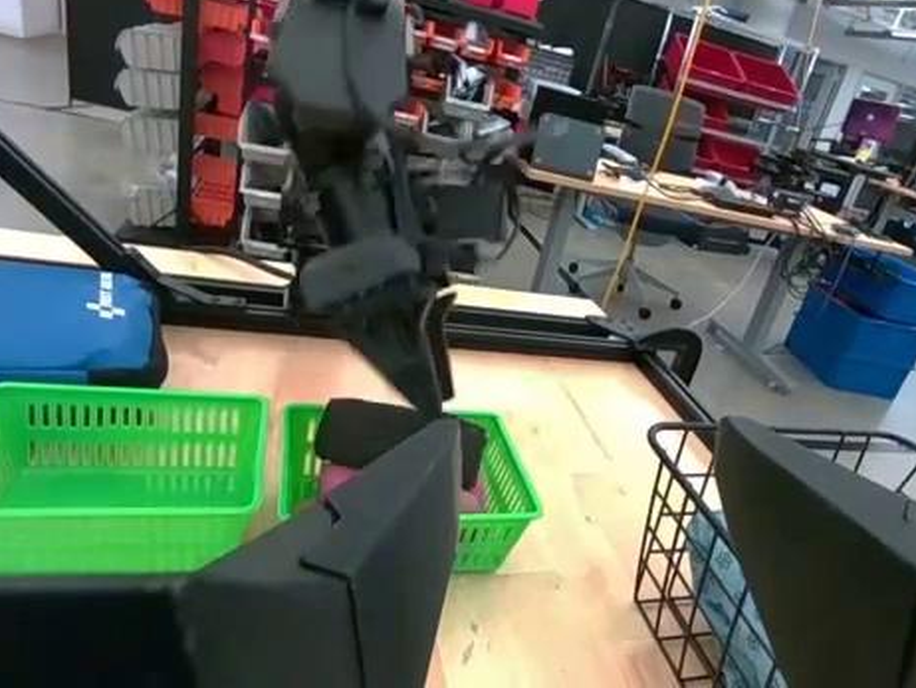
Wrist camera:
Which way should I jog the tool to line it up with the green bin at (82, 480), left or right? left
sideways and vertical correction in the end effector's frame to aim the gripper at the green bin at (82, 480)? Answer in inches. left by 11.2 inches / down by 6.5 inches
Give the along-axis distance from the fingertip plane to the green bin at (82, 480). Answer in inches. ~9.3 inches
